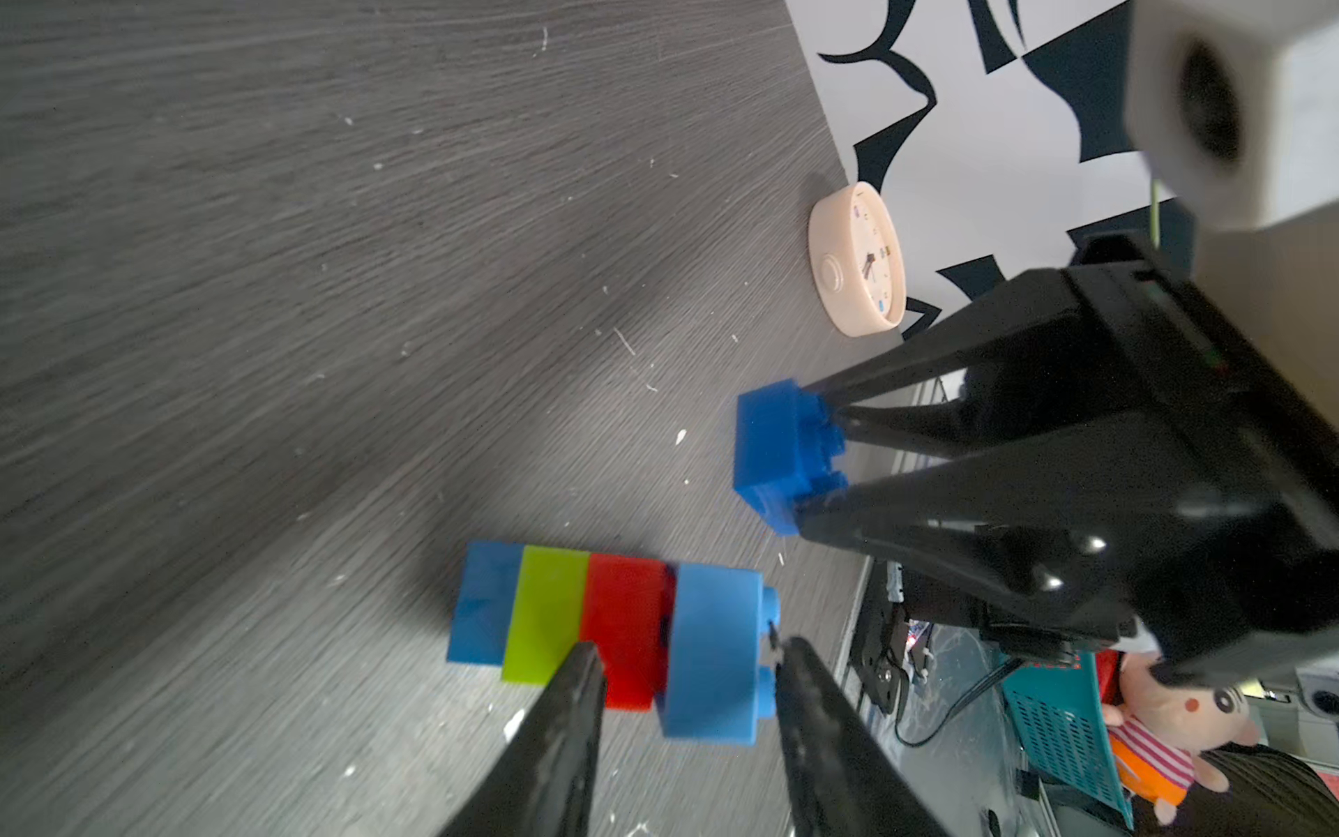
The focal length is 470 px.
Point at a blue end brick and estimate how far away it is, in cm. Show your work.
Location: (788, 440)
Edge pixels: (737, 402), (824, 493)
Size in pixels = √((824 - 737)² + (493 - 402)²) = 126 px
True size ≈ 3.2 cm
Distance from the camera = focal length · true size / size in pixels = 470 · 3.2 / 126 = 11.9 cm
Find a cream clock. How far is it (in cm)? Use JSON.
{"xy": [853, 236], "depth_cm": 37.8}
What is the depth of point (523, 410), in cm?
18.5
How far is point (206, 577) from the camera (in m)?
0.12
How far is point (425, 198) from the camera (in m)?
0.17
